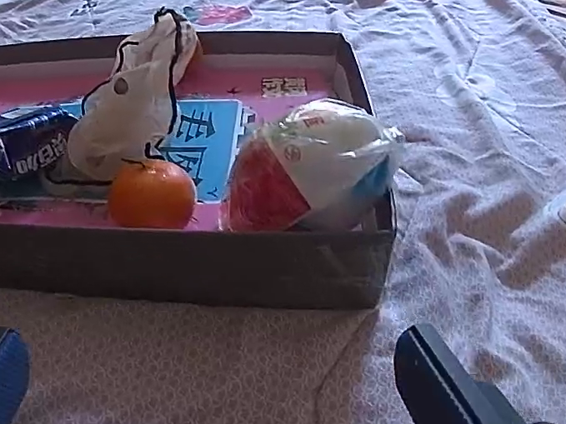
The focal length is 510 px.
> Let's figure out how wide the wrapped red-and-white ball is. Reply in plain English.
The estimated width of the wrapped red-and-white ball is 61 mm.
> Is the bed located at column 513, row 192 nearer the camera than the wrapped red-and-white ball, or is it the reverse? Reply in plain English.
Weighing the bed against the wrapped red-and-white ball for camera distance, the nearer is the wrapped red-and-white ball.
